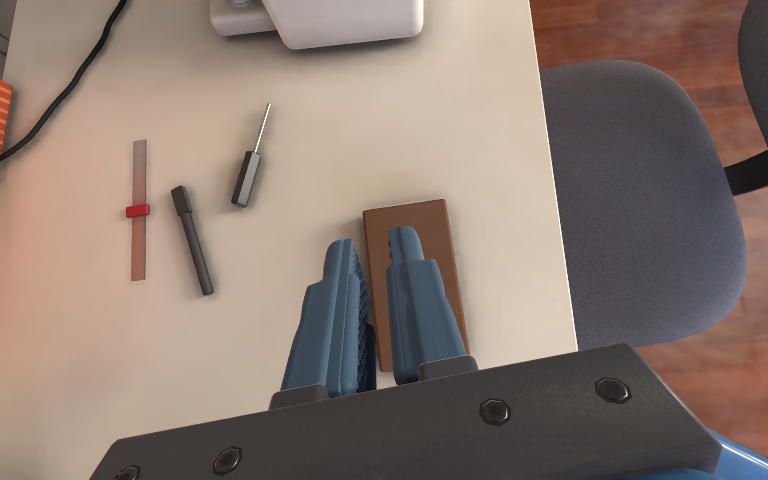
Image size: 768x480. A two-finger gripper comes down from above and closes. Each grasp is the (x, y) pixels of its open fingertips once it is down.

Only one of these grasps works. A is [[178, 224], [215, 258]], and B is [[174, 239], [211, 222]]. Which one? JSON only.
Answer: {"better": "B", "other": "slips"}

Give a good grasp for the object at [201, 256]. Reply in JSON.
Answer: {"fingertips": [[181, 246], [210, 234]]}

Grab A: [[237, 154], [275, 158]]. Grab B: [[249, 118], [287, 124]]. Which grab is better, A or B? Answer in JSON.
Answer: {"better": "A", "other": "off_balance"}

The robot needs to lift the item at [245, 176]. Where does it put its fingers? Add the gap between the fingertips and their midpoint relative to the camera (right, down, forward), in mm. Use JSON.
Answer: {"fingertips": [[241, 153], [273, 159]], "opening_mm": 36, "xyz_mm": [-127, -84, 373]}

